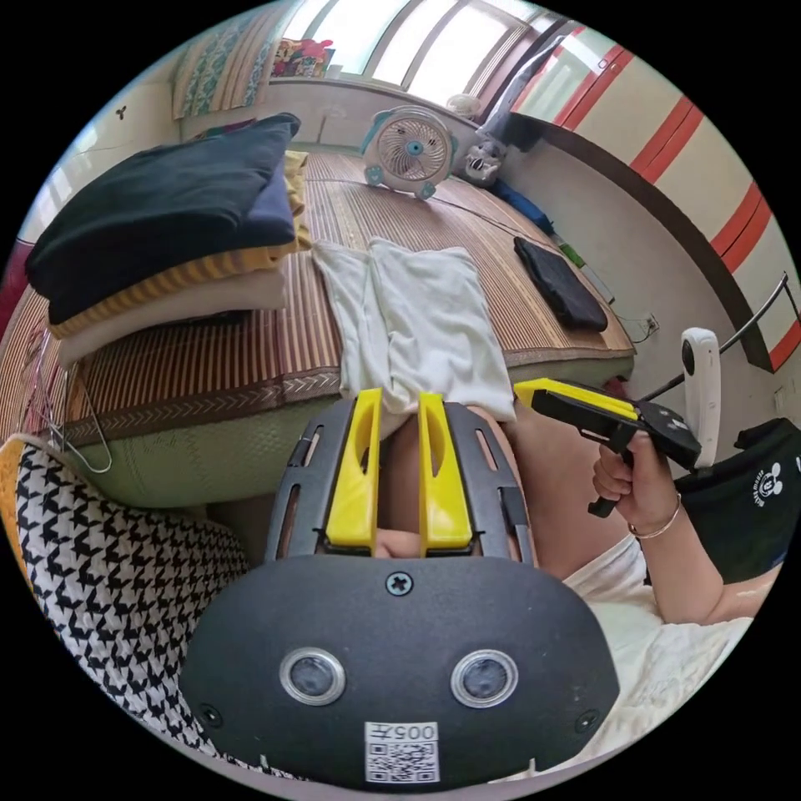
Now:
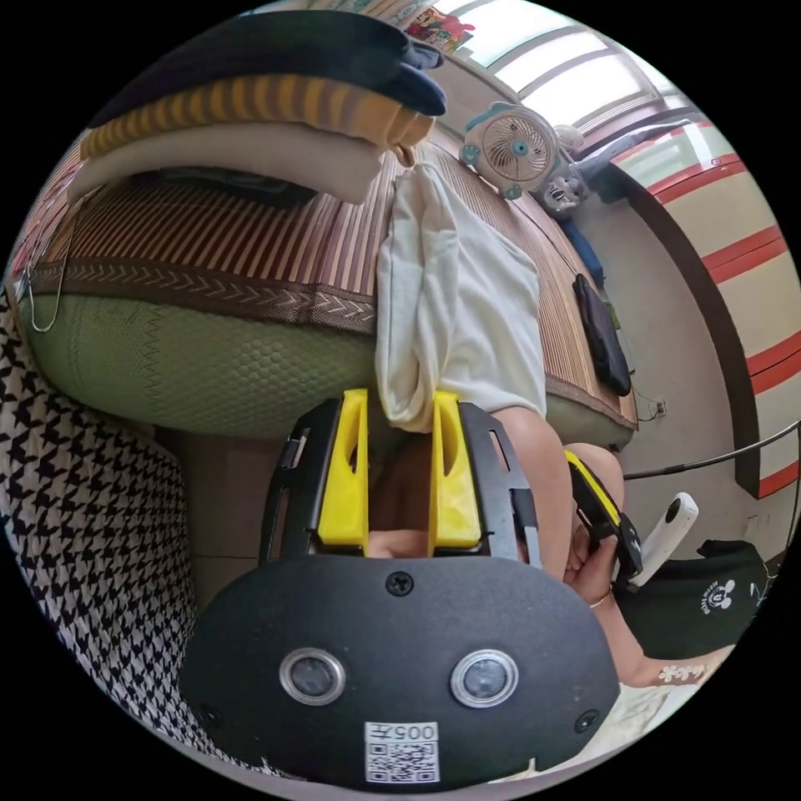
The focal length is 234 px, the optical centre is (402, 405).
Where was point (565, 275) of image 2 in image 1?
[504, 244]
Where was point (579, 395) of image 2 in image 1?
[544, 355]
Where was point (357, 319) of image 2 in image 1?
[316, 387]
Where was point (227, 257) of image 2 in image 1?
[216, 377]
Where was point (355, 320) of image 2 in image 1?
[315, 389]
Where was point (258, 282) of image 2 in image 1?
[244, 388]
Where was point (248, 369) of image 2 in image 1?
[261, 446]
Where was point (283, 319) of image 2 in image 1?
[269, 408]
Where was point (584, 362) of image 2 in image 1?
[544, 319]
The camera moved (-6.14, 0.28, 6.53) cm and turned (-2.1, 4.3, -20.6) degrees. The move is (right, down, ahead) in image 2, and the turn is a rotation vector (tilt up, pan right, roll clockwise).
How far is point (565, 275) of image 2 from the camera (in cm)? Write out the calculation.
Match in image 1: (504, 244)
Lens distortion: too large to triangulate
Depth: about 58.8 cm
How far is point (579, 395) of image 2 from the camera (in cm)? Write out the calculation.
Match in image 1: (544, 355)
Lens distortion: too large to triangulate
Depth: about 38.5 cm
